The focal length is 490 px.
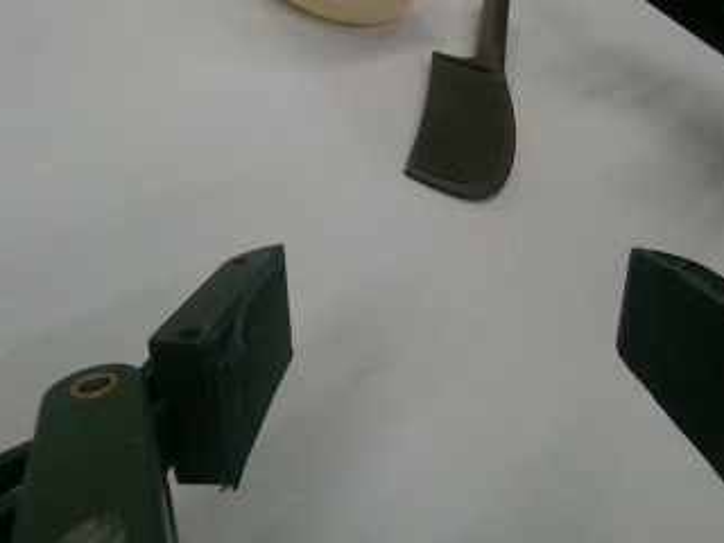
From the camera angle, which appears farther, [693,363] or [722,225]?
[722,225]

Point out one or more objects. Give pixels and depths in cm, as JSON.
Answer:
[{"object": "comb", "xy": [464, 125], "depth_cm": 25.0}]

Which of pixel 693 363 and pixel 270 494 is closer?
pixel 693 363

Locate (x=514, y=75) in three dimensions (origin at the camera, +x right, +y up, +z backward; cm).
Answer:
(10.0, 12.7, -31.1)

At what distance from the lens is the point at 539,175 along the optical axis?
10.11 inches

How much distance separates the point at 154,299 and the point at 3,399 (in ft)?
0.143

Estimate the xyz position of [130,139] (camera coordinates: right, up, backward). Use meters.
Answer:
(-0.086, 0.049, -0.190)

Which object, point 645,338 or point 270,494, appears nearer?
point 645,338

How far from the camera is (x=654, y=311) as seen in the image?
9.2 centimetres

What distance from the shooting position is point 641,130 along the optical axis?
0.322 m

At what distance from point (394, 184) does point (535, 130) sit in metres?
0.116

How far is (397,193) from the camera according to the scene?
8.49 inches

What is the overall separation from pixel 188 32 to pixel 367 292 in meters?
0.156

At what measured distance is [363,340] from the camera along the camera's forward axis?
0.169 meters

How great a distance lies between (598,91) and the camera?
0.335 meters

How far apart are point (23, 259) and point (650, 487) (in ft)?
0.719

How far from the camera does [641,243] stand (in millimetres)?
249

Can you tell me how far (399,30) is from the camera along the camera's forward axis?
0.978 feet
